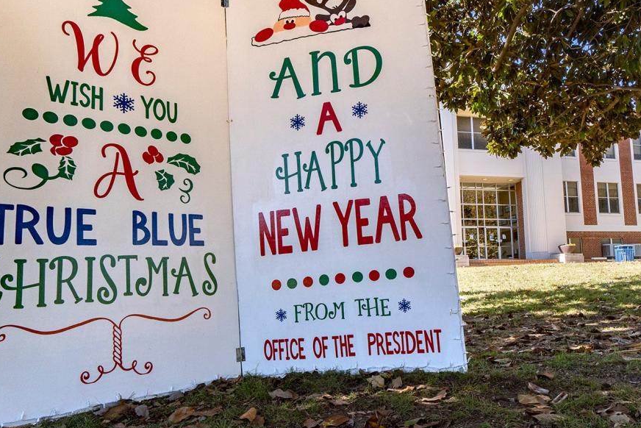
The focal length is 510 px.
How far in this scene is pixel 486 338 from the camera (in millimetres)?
5159

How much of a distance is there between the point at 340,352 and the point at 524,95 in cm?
684

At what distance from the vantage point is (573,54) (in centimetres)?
810

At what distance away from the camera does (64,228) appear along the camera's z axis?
3459mm

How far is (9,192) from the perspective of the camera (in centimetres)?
329

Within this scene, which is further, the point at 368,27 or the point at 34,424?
the point at 368,27

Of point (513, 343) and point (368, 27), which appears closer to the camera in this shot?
point (368, 27)

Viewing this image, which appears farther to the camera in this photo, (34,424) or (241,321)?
(241,321)

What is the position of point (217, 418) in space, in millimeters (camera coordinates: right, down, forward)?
(-577, 1159, 3023)

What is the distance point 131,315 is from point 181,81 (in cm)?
177

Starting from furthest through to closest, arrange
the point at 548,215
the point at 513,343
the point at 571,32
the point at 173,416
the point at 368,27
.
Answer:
1. the point at 548,215
2. the point at 571,32
3. the point at 513,343
4. the point at 368,27
5. the point at 173,416

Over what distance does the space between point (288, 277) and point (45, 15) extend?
95.7 inches

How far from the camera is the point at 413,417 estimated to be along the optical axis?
2720 mm

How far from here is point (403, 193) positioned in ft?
12.1

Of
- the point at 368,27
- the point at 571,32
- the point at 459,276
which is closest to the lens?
the point at 368,27

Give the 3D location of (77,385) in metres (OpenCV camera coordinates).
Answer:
(-1.50, 1.06, 3.39)

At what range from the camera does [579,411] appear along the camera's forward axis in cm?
259

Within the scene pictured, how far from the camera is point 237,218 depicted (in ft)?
13.6

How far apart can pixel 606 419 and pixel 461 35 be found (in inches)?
280

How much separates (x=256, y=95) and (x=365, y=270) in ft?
5.49

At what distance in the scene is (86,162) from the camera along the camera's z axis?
358cm

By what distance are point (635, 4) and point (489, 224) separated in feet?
62.9

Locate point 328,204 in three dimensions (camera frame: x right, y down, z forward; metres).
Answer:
(0.07, -0.08, 3.89)
